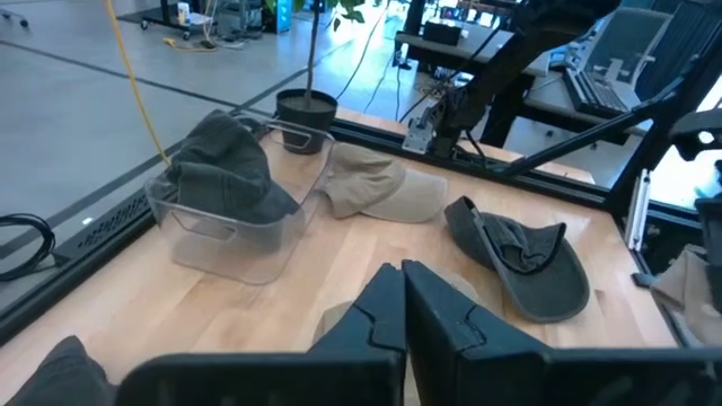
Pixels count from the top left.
Of the point at column 334, row 384 and the point at column 188, row 307, the one with the larger depth is the point at column 188, row 307.
The depth of the point at column 153, row 71 exceeds that of the point at column 170, row 214 by 274.3 centimetres.
Of the two, the point at column 608, row 53 and the point at column 36, row 245, the farther is the point at column 608, row 53.
The scene depth at the point at column 441, row 307 is 7.4 centimetres.
